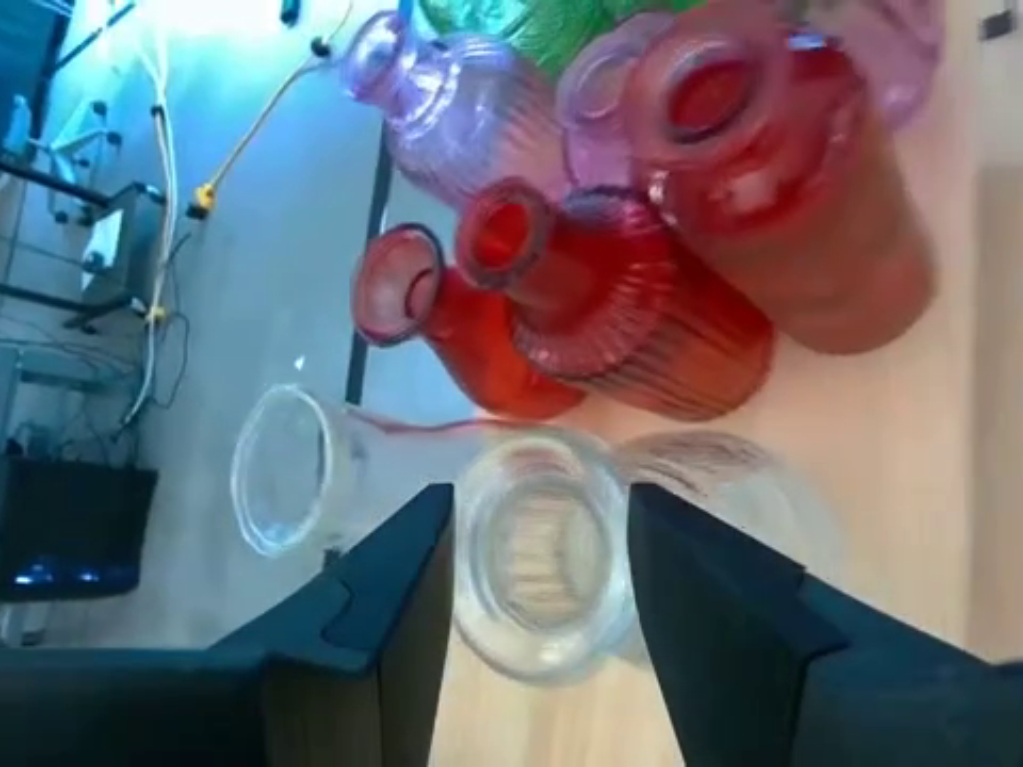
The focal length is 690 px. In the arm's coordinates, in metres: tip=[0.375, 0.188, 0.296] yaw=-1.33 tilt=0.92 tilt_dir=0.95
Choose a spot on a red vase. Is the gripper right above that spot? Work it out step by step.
Red vase: at (636, 329)
Where the gripper would land: (908, 570)
Offset right in the picture ≈ -0.015 m
Offset up in the picture ≈ 0.056 m
Picture right, in the arm's axes = (cos(yaw), sin(yaw)) = (cos(-1.33), sin(-1.33)) = (0.238, -0.971)
Picture up, in the arm's axes = (-sin(yaw), cos(yaw)) = (0.971, 0.238)
Move = offset right · picture right + offset up · picture up = -0.015 · (0.238, -0.971) + 0.056 · (0.971, 0.238) = (0.051, 0.028) m
Goal = tip + move = (0.375, 0.188) + (0.051, 0.028) = (0.426, 0.216) m
Length of the move = √(0.051² + 0.028²) = 0.058 m
Lined up (within 0.02 m)? 0.058 ≥ 0.02, so no
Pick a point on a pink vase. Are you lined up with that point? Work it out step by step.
Pink vase: at (461, 94)
Where the gripper would land: (908, 570)
Offset right in the picture ≈ -0.064 m
Offset up in the picture ≈ 0.150 m
Picture right, in the arm's axes = (cos(yaw), sin(yaw)) = (cos(-1.33), sin(-1.33)) = (0.238, -0.971)
Picture up, in the arm's axes = (-sin(yaw), cos(yaw)) = (0.971, 0.238)
Move = offset right · picture right + offset up · picture up = -0.064 · (0.238, -0.971) + 0.150 · (0.971, 0.238) = (0.130, 0.098) m
Goal = tip + move = (0.375, 0.188) + (0.130, 0.098) = (0.505, 0.286) m
Length of the move = √(0.130² + 0.098²) = 0.163 m
Lined up (within 0.02 m)? 0.163 ≥ 0.02, so no
